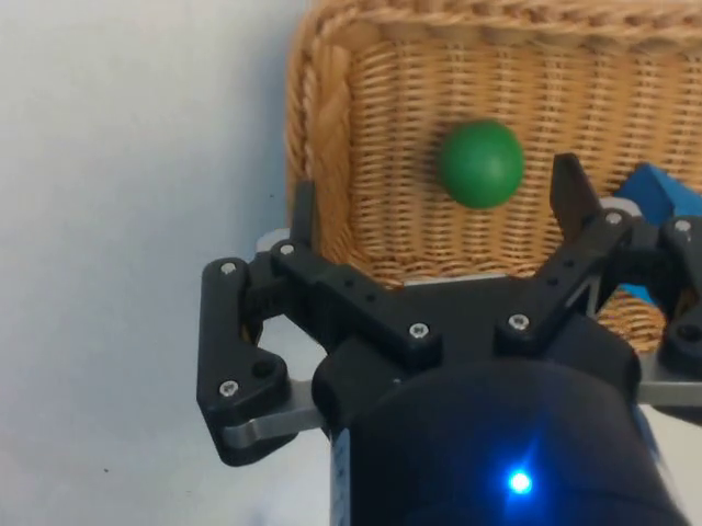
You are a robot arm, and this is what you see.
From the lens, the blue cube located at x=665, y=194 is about 339 millimetres away.
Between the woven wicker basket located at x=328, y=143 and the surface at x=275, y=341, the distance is 172 millimetres.
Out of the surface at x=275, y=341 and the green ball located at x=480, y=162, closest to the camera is the green ball located at x=480, y=162.
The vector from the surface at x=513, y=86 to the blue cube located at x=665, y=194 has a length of 94 millimetres.
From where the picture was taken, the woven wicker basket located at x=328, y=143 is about 323 millimetres away.
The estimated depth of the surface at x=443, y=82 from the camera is 337 millimetres.
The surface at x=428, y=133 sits 351 millimetres from the camera.
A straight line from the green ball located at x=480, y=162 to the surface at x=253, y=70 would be 125 millimetres long.
